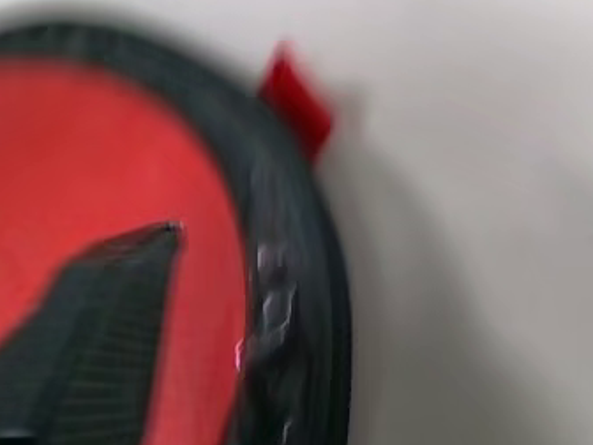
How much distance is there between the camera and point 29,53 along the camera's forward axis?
6.81 inches

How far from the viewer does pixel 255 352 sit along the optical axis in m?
0.121

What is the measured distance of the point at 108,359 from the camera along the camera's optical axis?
2.96 inches

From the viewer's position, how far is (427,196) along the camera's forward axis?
14.3 cm

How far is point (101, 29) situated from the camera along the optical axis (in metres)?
0.170

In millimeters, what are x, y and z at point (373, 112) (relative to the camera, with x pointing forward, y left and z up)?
(154, -17, 25)

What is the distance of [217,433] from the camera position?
0.381 ft

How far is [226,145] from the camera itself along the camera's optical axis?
134 mm

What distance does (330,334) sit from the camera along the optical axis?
12.2cm

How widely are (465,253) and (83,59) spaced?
10.0 centimetres

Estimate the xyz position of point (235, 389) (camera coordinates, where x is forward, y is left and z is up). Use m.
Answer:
(0.119, 0.010, -0.028)

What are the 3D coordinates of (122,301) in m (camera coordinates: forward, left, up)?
(0.079, 0.019, -0.009)

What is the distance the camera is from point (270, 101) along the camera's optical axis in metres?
0.157

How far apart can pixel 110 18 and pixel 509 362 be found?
0.128 meters
